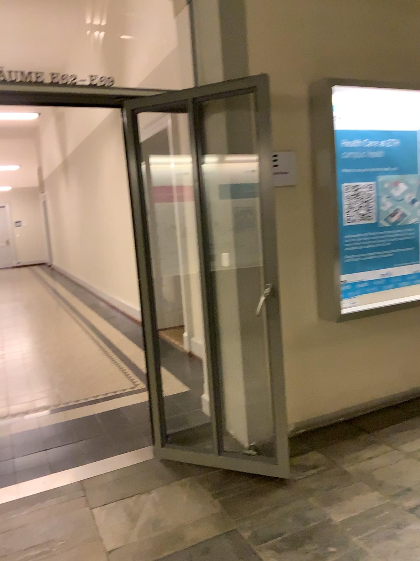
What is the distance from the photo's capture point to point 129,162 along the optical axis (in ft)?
8.84

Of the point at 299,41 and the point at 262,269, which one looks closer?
the point at 262,269

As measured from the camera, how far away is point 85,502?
7.99 ft

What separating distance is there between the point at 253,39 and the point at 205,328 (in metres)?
1.69

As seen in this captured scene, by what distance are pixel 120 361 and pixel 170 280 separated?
3.21ft

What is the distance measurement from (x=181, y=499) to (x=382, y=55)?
9.88ft

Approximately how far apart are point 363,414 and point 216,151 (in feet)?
6.78

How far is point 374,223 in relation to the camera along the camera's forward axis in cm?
316

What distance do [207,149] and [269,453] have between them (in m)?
1.84

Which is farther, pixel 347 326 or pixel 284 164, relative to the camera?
pixel 347 326

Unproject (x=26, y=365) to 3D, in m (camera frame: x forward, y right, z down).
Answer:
(4.74, -1.86, 0.93)

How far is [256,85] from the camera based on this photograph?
2258 millimetres

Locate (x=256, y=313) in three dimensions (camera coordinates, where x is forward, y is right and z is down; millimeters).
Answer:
(2801, 282, 235)

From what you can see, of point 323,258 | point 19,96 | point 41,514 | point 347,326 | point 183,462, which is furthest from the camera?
point 347,326

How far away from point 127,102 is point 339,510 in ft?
7.96

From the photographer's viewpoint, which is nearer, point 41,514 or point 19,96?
point 41,514

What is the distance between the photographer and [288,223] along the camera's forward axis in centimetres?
292

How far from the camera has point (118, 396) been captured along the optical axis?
12.7 feet

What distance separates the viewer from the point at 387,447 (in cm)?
280

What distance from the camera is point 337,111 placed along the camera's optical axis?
2934 millimetres

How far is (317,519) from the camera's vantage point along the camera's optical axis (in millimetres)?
2188

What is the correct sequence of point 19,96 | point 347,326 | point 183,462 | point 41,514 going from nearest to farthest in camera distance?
point 41,514
point 19,96
point 183,462
point 347,326

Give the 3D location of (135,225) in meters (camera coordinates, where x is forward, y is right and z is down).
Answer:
(2.78, -0.44, -0.29)
